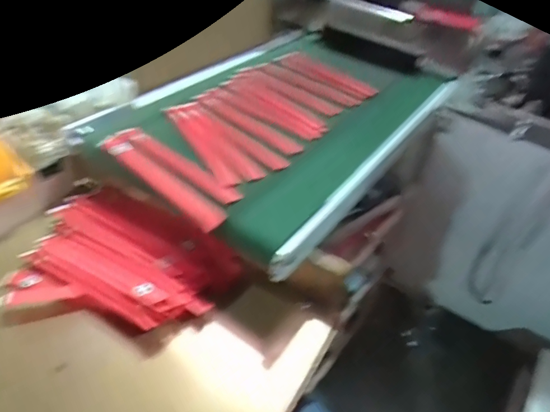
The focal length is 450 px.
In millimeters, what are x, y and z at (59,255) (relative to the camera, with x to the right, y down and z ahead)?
(-306, 70, 633)

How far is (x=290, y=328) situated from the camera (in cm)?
63.4

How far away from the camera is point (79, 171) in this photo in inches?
31.91

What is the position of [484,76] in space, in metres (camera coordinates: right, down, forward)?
(0.409, -0.253, 0.875)

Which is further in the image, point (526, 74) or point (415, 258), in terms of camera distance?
point (415, 258)

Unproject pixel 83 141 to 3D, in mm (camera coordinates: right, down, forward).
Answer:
(-305, -103, 713)

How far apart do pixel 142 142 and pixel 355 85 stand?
0.445 meters

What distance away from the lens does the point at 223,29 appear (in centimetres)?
116.4

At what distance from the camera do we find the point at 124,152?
0.653 metres

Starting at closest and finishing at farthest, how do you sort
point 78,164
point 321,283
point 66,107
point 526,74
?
point 321,283 < point 78,164 < point 526,74 < point 66,107

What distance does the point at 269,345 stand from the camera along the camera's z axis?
24.93 inches

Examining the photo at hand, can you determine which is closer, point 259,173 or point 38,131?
point 259,173

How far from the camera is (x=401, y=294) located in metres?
1.171

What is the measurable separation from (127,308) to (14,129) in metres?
0.626

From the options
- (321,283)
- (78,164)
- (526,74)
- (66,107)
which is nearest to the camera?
(321,283)

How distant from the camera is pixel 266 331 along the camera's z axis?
637mm

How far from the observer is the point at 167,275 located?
2.023 ft

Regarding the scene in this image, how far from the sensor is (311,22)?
1.203m

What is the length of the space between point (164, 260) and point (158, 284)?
4.4 cm

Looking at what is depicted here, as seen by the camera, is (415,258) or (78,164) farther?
(415,258)

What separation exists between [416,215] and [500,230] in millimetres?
214

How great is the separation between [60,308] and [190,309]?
164 mm

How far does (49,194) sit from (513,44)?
2.976 feet
